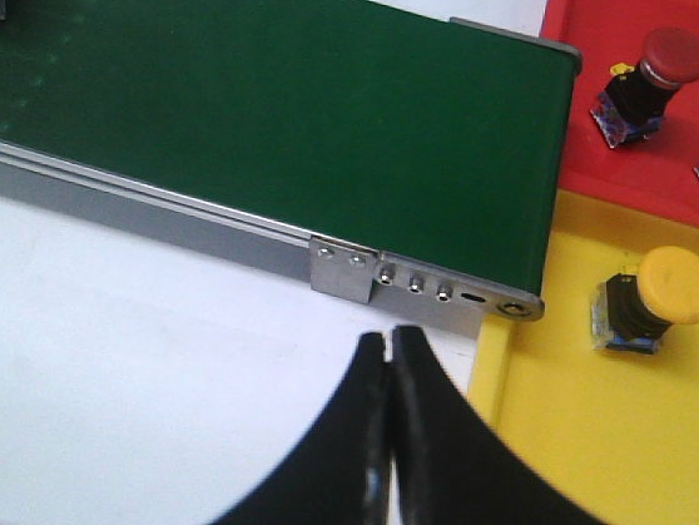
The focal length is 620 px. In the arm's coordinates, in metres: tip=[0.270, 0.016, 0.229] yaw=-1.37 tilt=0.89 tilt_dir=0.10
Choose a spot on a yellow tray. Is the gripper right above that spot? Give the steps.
Yellow tray: at (660, 437)
Going straight down, the gripper lands at: (351, 498)
Gap right in the picture ≈ 0.160 m
Gap up in the picture ≈ 0.029 m
Picture right, in the arm's axes = (cos(yaw), sin(yaw)) = (cos(-1.37), sin(-1.37)) = (0.199, -0.980)
Picture up, in the arm's axes = (-sin(yaw), cos(yaw)) = (0.980, 0.199)
Move = gap right × picture right + gap up × picture up = 0.160 × (0.199, -0.980) + 0.029 × (0.980, 0.199) = (0.060, -0.151) m
Goal = tip + move = (0.270, 0.016) + (0.060, -0.151) = (0.330, -0.135) m
Distance to move = √(0.060² + (-0.151)²) = 0.162 m
Lined up (within 0.02 m)? 0.162 ≥ 0.02, so no
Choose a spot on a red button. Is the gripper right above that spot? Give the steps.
Red button: at (678, 55)
Going straight down, the gripper lands at: (351, 498)
Gap right in the picture ≈ 0.173 m
Gap up in the picture ≈ 0.214 m
Picture right, in the arm's axes = (cos(yaw), sin(yaw)) = (cos(-1.37), sin(-1.37)) = (0.199, -0.980)
Picture up, in the arm's axes = (-sin(yaw), cos(yaw)) = (0.980, 0.199)
Move = gap right × picture right + gap up × picture up = 0.173 × (0.199, -0.980) + 0.214 × (0.980, 0.199) = (0.244, -0.127) m
Goal = tip + move = (0.270, 0.016) + (0.244, -0.127) = (0.514, -0.111) m
Distance to move = √(0.244² + (-0.127)²) = 0.275 m
Lined up (within 0.02 m)? 0.275 ≥ 0.02, so no
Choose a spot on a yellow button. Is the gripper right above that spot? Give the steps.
Yellow button: at (678, 286)
Going straight down, the gripper lands at: (351, 498)
Gap right in the picture ≈ 0.145 m
Gap up in the picture ≈ 0.081 m
Picture right, in the arm's axes = (cos(yaw), sin(yaw)) = (cos(-1.37), sin(-1.37)) = (0.199, -0.980)
Picture up, in the arm's axes = (-sin(yaw), cos(yaw)) = (0.980, 0.199)
Move = gap right × picture right + gap up × picture up = 0.145 × (0.199, -0.980) + 0.081 × (0.980, 0.199) = (0.108, -0.126) m
Goal = tip + move = (0.270, 0.016) + (0.108, -0.126) = (0.378, -0.110) m
Distance to move = √(0.108² + (-0.126)²) = 0.166 m
Lined up (within 0.02 m)? 0.166 ≥ 0.02, so no
